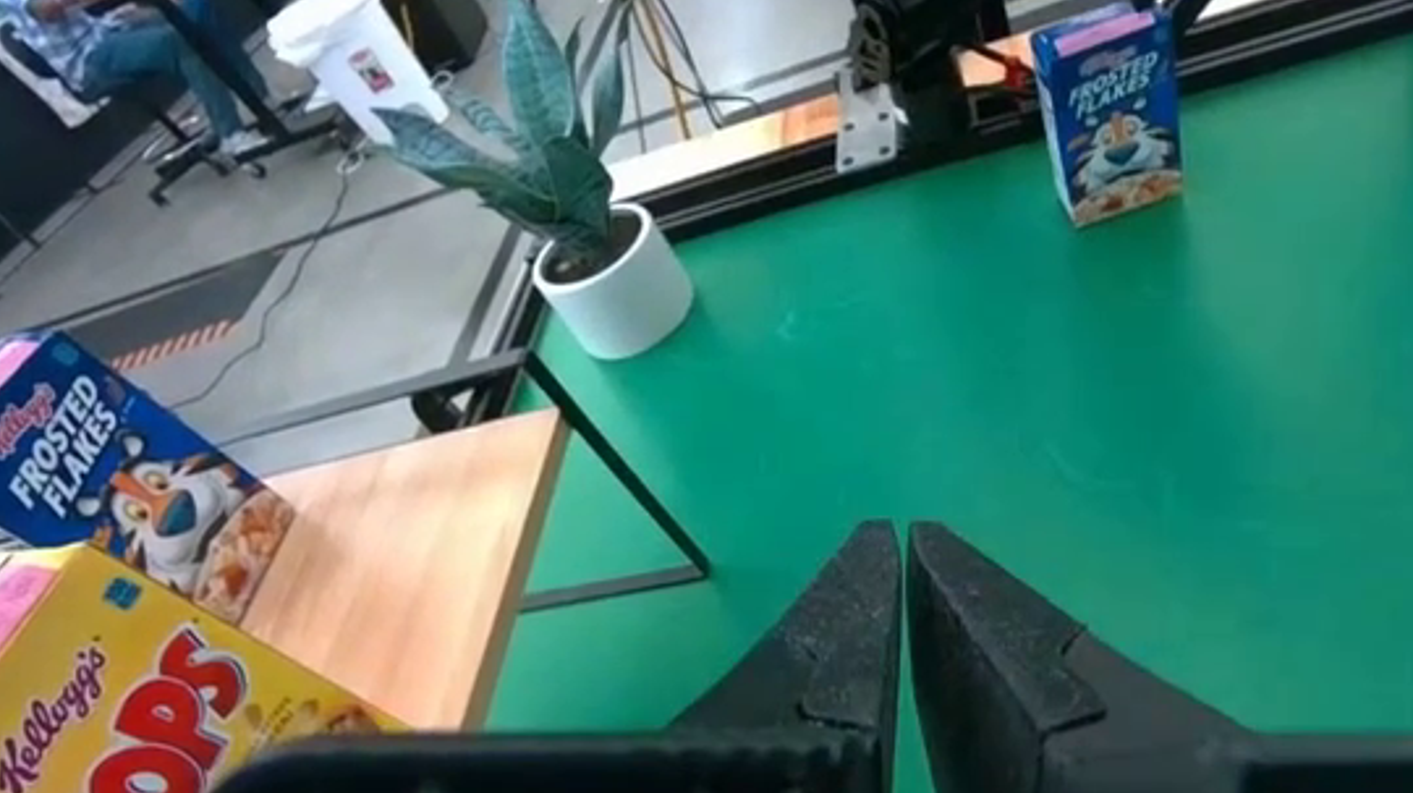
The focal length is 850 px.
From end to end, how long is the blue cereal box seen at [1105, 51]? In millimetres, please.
approximately 126 mm
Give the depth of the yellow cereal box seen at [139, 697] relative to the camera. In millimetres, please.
approximately 206 mm
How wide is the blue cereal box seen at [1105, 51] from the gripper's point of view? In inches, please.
approximately 3.1 in
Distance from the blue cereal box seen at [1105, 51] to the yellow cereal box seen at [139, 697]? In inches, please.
approximately 20.1 in
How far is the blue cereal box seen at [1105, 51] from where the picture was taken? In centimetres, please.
approximately 48.2 cm
